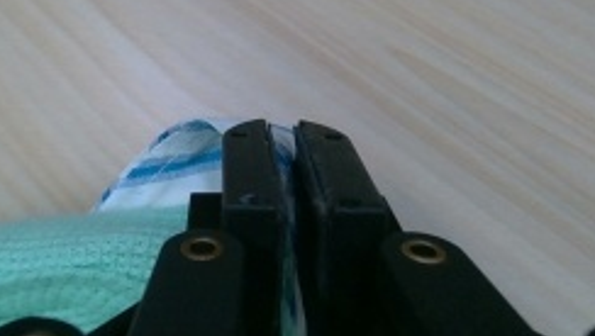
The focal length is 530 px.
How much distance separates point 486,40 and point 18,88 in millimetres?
155

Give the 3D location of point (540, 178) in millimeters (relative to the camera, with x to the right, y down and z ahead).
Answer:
(70, 3, 166)

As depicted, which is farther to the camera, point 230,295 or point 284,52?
point 284,52

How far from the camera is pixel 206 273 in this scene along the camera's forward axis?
0.07 metres

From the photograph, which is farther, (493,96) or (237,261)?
(493,96)

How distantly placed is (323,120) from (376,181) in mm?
24

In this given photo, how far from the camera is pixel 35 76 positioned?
16.0cm

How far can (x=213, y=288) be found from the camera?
0.207 feet

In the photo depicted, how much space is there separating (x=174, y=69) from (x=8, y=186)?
62 mm

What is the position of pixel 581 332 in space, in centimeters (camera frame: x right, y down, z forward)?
(7.2, 4.2, 15.1)

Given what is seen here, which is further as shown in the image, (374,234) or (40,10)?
(40,10)

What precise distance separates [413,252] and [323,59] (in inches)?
4.31

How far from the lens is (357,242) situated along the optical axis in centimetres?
7.7

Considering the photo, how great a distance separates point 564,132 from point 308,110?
78 mm

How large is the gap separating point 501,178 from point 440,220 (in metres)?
0.02

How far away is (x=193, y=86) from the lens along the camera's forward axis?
16.5 cm

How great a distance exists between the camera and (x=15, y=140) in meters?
0.15

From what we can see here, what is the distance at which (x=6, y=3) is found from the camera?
0.17 m

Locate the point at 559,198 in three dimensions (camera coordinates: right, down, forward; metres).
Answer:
(0.075, 0.008, 0.164)

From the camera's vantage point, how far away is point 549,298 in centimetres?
15.3

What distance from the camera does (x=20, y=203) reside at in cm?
14.5
